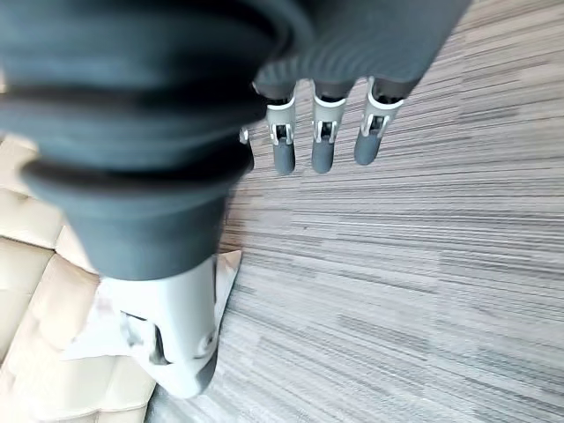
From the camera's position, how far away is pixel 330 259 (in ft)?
2.57

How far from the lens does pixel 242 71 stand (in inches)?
2.06

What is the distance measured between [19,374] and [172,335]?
122.6cm

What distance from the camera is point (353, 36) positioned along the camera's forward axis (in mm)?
64

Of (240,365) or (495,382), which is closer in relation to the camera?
(495,382)

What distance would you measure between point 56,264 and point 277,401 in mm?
970

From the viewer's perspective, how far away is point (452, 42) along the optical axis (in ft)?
2.46

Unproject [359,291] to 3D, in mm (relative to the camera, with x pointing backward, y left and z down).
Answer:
(-705, -224, 165)

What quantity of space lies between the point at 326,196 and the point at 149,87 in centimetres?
84.2

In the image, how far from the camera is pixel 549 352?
465mm

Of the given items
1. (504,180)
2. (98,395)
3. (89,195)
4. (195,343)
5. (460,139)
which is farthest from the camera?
(98,395)

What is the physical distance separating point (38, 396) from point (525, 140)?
139.8 cm

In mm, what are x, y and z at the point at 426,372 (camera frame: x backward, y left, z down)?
(-567, -314, 295)

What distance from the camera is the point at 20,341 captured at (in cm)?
104.1

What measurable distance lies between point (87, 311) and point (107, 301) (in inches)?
3.67

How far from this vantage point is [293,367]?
0.75 meters

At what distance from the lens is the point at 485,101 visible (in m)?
0.65

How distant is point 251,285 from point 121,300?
877mm

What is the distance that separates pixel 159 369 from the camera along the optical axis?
0.441ft

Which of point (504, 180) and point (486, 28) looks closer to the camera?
point (504, 180)

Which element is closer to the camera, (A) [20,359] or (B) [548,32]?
(B) [548,32]

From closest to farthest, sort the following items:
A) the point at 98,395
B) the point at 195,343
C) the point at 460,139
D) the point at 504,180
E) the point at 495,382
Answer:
1. the point at 195,343
2. the point at 495,382
3. the point at 504,180
4. the point at 460,139
5. the point at 98,395

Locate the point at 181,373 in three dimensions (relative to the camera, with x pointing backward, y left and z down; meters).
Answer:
(-0.138, 0.043, 0.072)
